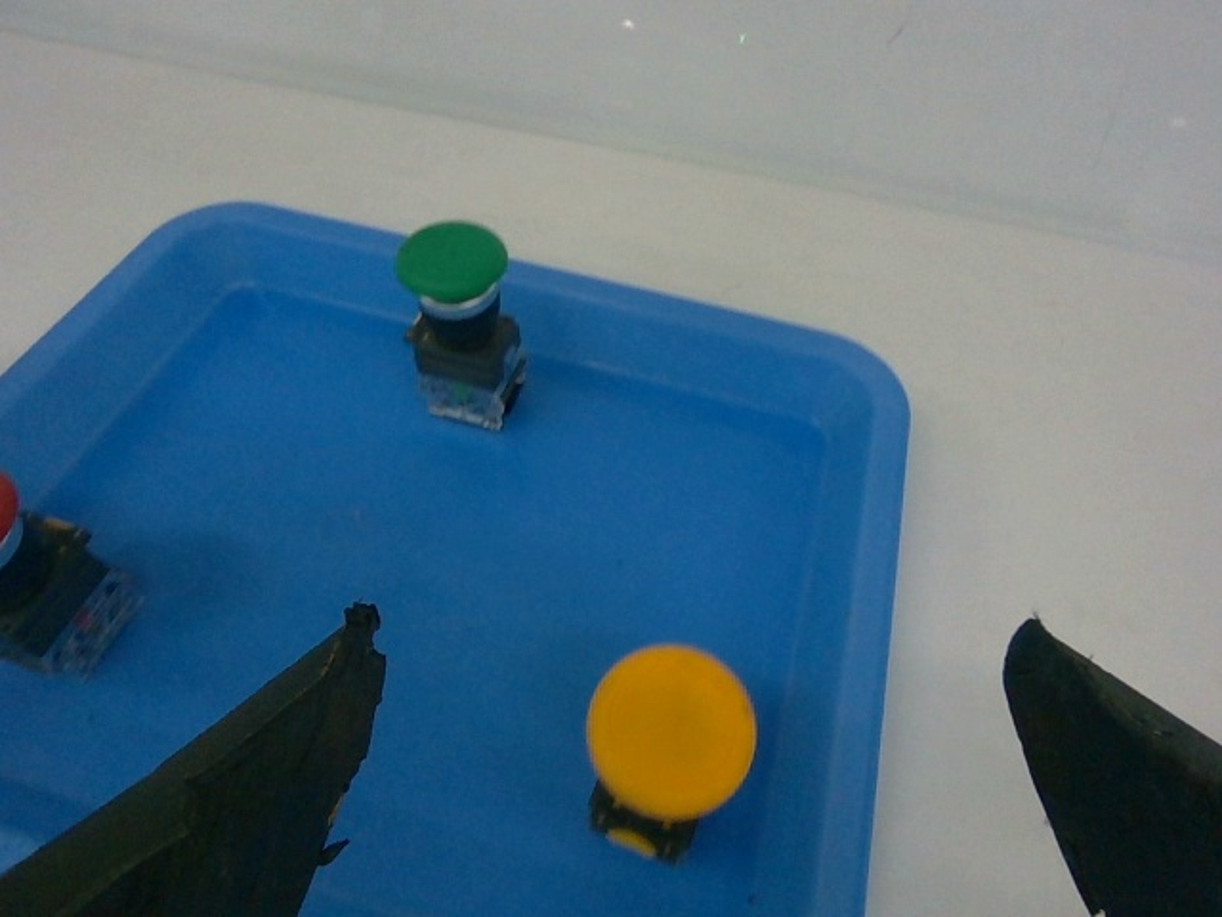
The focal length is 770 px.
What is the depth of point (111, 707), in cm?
24.4
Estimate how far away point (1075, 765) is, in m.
0.09
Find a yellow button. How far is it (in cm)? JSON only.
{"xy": [669, 746], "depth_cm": 17.2}
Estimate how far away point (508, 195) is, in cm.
41.4
